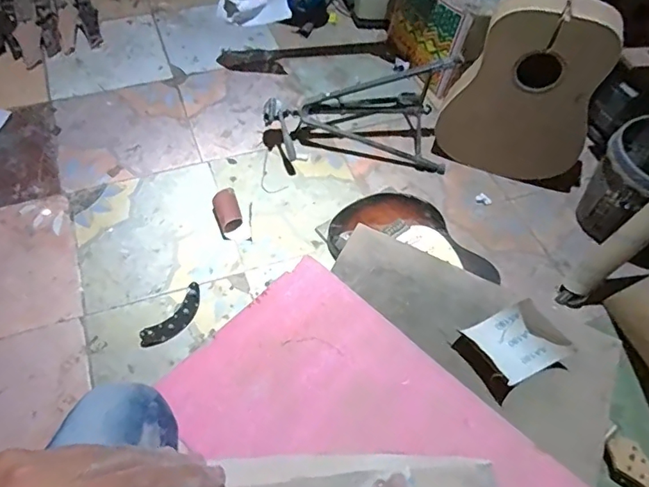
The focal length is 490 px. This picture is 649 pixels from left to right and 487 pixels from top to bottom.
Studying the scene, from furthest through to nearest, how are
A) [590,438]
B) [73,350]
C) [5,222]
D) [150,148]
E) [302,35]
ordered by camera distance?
[302,35] → [150,148] → [5,222] → [73,350] → [590,438]

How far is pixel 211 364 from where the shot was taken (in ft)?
2.34

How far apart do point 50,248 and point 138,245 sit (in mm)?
226

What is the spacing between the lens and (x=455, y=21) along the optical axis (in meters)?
1.47

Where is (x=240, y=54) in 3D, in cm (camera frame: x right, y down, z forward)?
(-29.1, -65.2, 169.1)

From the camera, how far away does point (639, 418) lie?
112.6cm

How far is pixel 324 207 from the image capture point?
1389mm

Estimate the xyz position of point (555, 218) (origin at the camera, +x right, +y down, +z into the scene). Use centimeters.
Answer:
(65.0, -7.1, 145.2)

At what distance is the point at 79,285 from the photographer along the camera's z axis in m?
1.20

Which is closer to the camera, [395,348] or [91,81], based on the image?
[395,348]

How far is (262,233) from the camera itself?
1324 mm

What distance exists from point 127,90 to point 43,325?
83.6cm

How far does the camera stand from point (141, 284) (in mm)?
1217

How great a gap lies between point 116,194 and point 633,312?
4.408ft

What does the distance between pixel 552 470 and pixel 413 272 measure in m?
0.33

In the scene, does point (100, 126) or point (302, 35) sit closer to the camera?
point (100, 126)

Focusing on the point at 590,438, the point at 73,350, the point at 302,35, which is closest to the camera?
the point at 590,438

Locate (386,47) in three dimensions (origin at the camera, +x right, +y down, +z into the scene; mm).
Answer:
(216, -695, 1777)

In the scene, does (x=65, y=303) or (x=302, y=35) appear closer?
(x=65, y=303)

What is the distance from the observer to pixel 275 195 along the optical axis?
1.41 meters

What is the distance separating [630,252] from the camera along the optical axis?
3.840 ft

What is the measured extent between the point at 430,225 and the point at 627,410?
23.48 inches

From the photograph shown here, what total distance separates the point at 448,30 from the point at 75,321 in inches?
51.64
